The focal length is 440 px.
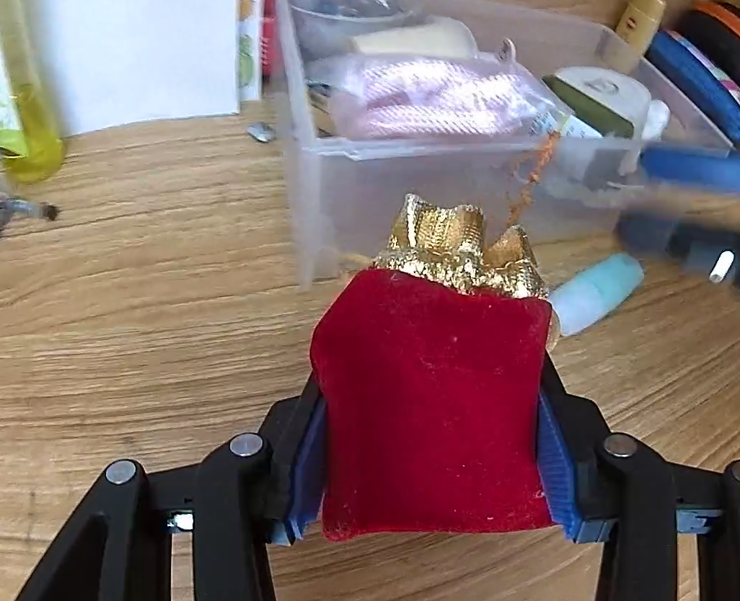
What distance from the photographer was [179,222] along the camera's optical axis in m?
0.203

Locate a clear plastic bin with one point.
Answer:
(329,194)

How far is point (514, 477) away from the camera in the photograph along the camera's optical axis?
9.4 centimetres

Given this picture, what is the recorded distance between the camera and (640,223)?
0.125 metres

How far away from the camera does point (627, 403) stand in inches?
6.96

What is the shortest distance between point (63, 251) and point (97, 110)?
0.334 feet

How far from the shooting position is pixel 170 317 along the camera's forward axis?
0.578 ft

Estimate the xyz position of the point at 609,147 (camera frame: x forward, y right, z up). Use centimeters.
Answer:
(15.9, 9.9, 6.4)

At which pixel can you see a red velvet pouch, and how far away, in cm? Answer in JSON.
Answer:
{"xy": [433, 403], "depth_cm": 9.8}

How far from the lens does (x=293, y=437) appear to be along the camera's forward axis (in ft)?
0.284

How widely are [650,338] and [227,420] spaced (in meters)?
0.204

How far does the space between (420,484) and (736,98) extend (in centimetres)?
44.8

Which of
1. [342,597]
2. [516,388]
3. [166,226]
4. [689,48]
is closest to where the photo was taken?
[516,388]

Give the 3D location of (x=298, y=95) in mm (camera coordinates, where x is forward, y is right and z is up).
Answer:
(141, -27, 70)

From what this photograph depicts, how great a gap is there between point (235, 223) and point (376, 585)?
0.550 ft

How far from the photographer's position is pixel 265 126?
0.806ft

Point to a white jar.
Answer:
(601, 100)

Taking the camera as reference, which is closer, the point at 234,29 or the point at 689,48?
the point at 234,29

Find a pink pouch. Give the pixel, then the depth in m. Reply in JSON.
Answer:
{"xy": [429, 97], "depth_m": 0.131}

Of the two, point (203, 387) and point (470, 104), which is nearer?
point (470, 104)

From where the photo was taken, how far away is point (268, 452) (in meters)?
0.081
